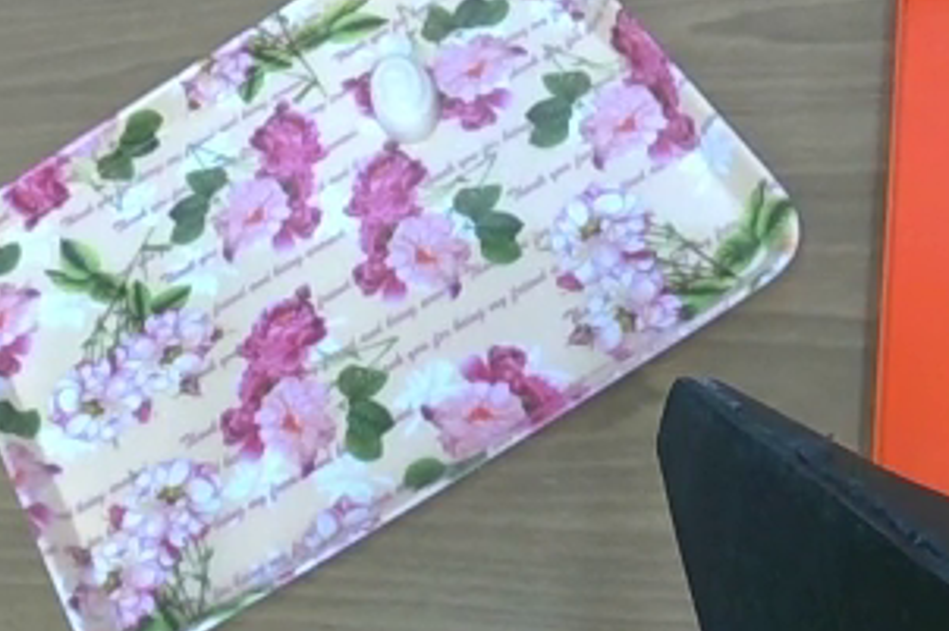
The flowered tray — how wide is it in reality? Roughly is fine.
~296 millimetres.
Tell me the distance between the camera and the flowered tray. Roughly is fine.
~472 millimetres.
